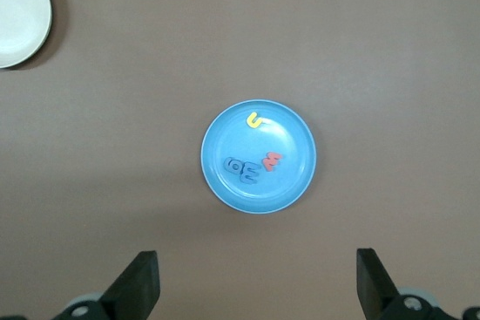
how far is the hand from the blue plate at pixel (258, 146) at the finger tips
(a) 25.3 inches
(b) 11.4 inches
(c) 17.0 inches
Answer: c
